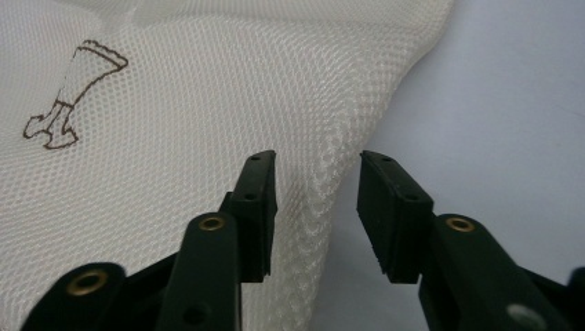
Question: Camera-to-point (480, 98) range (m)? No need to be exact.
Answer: That's 0.16 metres.

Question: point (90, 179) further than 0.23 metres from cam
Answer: no

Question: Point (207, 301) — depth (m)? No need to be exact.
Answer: Roughly 0.05 metres from the viewpoint.

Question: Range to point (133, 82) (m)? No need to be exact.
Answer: About 0.18 metres from the camera.

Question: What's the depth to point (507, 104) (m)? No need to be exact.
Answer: Depth: 0.15 metres.

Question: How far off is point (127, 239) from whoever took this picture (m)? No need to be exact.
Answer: 0.13 metres from the camera.

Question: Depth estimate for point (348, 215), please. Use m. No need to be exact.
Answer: The camera is 0.13 metres from point (348, 215).

